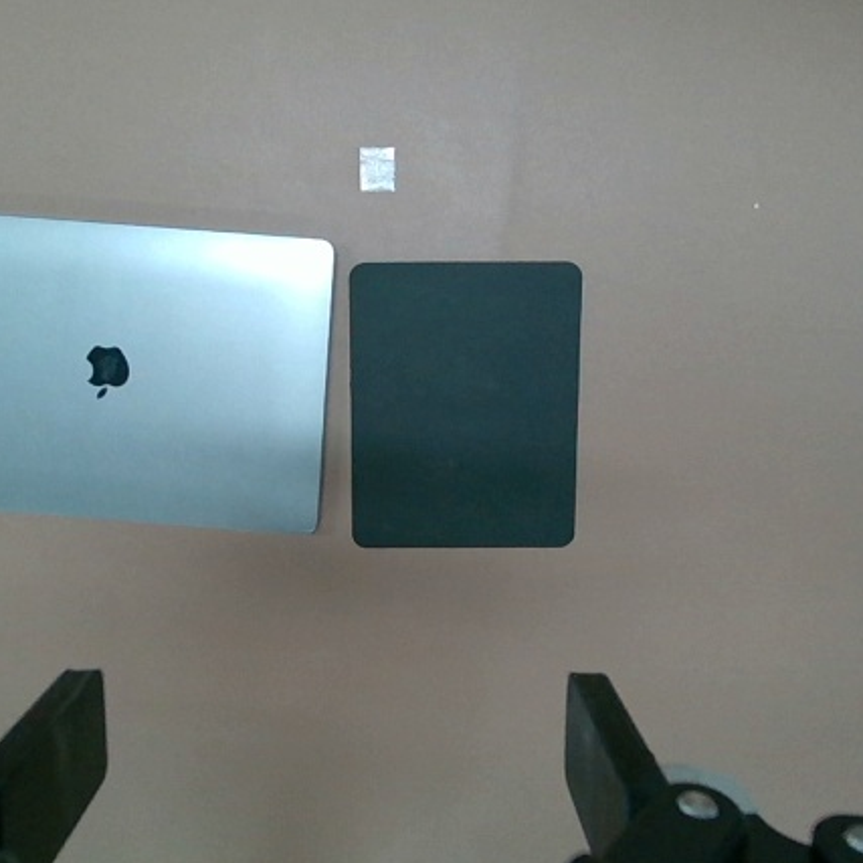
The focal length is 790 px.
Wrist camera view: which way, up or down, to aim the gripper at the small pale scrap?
up
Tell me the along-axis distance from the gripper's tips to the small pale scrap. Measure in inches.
15.5
